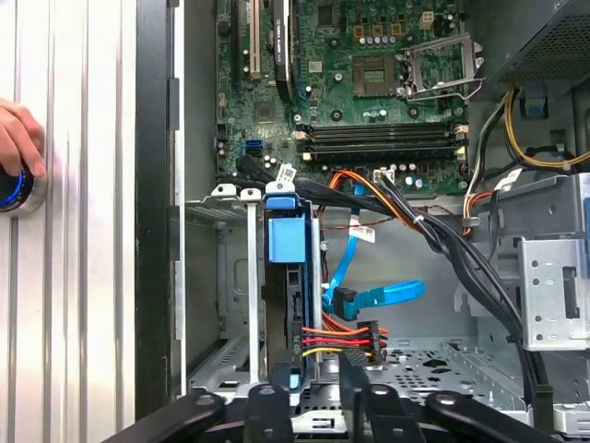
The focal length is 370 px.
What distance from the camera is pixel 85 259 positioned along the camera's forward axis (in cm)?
39.0

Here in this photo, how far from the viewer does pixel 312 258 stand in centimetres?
22.5

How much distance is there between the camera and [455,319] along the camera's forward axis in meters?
0.358

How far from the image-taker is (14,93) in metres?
0.408

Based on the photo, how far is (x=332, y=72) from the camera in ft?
1.193

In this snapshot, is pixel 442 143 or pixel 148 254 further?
pixel 442 143

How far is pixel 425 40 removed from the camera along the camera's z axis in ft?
1.174

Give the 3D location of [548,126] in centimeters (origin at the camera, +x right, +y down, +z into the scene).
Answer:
(25.1, -9.7, 35.6)

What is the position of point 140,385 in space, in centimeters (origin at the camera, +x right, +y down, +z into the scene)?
(-8.4, 8.8, 19.9)

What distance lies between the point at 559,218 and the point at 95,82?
45.0 centimetres

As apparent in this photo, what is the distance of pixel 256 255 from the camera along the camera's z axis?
22.1 centimetres

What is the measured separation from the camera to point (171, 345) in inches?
8.05

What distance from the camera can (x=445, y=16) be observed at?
1.169ft

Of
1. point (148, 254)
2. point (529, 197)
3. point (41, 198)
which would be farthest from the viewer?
point (41, 198)

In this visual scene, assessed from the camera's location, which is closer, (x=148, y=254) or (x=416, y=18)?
(x=148, y=254)

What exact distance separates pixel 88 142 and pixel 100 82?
6.8 cm

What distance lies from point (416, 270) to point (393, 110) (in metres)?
0.160

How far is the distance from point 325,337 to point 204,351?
0.442ft

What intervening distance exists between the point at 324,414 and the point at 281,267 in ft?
0.277

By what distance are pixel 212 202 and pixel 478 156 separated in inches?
10.13

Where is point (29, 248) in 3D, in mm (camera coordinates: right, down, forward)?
(-288, 25, 395)

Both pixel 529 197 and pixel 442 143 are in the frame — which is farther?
pixel 442 143

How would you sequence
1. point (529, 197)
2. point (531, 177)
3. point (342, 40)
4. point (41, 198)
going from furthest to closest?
1. point (41, 198)
2. point (342, 40)
3. point (531, 177)
4. point (529, 197)
